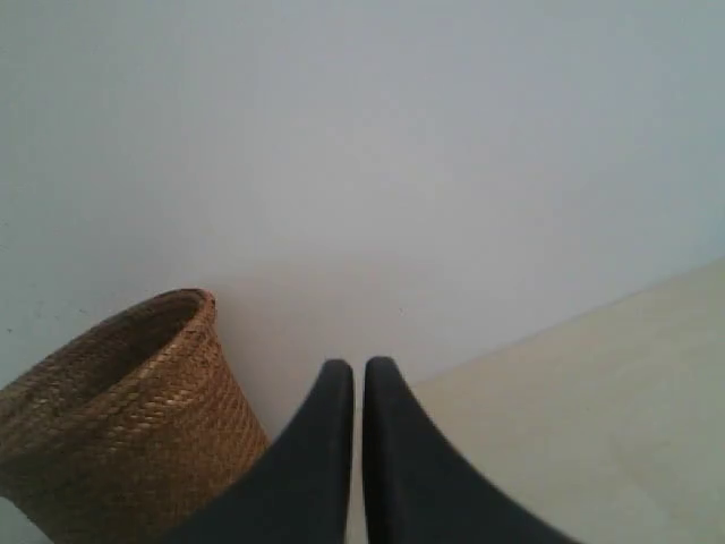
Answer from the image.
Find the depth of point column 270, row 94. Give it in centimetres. About 55.4 cm.
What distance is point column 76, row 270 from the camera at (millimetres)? About 607 mm.
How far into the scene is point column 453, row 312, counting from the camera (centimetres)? About 65.3 cm.
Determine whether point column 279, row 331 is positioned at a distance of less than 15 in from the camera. No.
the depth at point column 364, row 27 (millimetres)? About 537 mm.
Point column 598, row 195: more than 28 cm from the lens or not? Yes.
